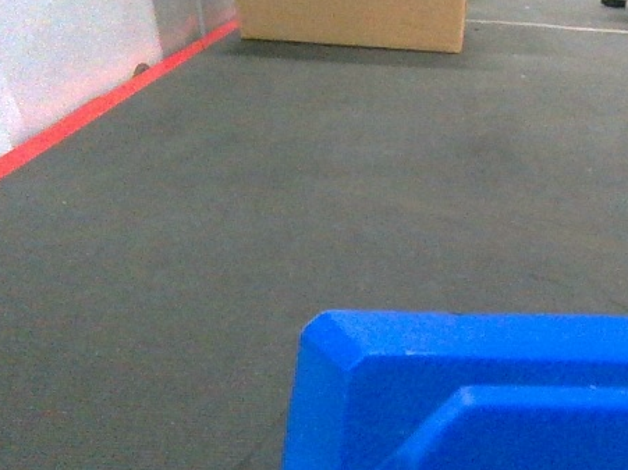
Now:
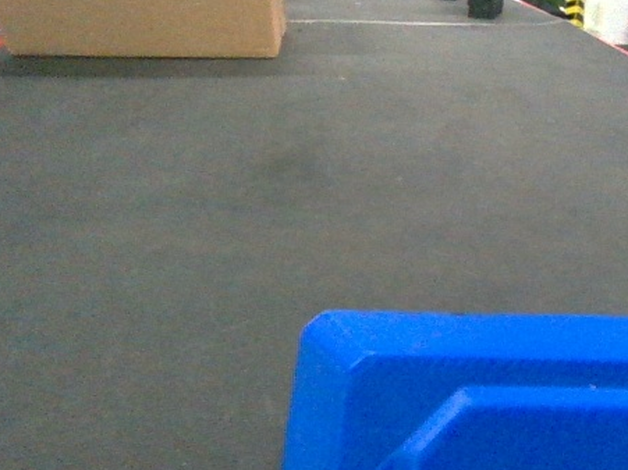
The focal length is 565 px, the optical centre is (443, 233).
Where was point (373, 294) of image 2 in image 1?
[578, 265]
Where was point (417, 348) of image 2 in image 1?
on the gripper
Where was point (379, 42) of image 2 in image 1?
[553, 44]
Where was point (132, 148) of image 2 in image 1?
[351, 121]
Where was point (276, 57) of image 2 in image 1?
[459, 53]
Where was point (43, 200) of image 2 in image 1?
[289, 157]
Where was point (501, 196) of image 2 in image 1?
out of view
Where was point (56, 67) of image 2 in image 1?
[278, 50]
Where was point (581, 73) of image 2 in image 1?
out of view
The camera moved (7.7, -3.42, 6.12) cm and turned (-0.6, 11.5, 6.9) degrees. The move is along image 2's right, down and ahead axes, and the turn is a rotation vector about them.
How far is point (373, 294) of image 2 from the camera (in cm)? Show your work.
Same point in image 1: (578, 265)
Lens distortion: small
Without the rotation = (578, 265) rotated by (0.6, -11.5, -6.9) degrees = (465, 249)
Parallax in x = 465 − 373 = 92 px
Pixels from centre = 465 − 443 = 22 px
Depth = (focal length × move right − pixels from centre × move ahead) / parallax = (565 × 7.7 − 22 × 6.12) / 92 = (4350.5 − 134.64) / 92 = 4215.86 / 92 = 45.8 cm
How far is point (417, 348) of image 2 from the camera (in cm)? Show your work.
Same point in image 1: it moves with the camera, so can't triangulate
Estimated depth ≈ 7.8 cm
